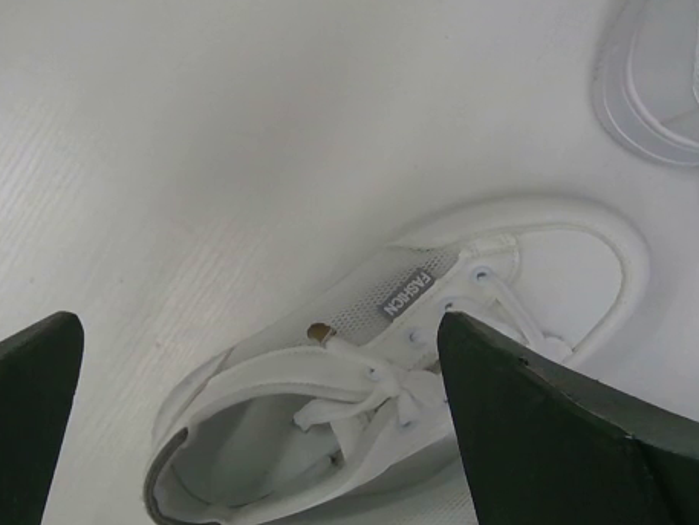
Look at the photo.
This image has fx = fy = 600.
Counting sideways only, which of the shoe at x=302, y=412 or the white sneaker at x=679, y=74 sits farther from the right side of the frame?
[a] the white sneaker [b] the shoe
b
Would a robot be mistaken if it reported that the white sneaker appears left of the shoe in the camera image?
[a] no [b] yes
b
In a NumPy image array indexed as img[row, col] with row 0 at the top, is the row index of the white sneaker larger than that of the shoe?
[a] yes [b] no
b
